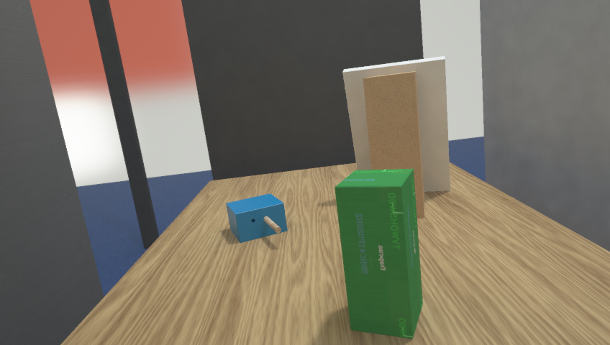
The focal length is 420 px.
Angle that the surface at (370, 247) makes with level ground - 90°
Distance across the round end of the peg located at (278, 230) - 0.8 centimeters
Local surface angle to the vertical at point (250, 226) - 0°
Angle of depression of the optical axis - 12°
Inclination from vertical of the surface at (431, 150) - 14°
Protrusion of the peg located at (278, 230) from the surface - 5.6 centimeters
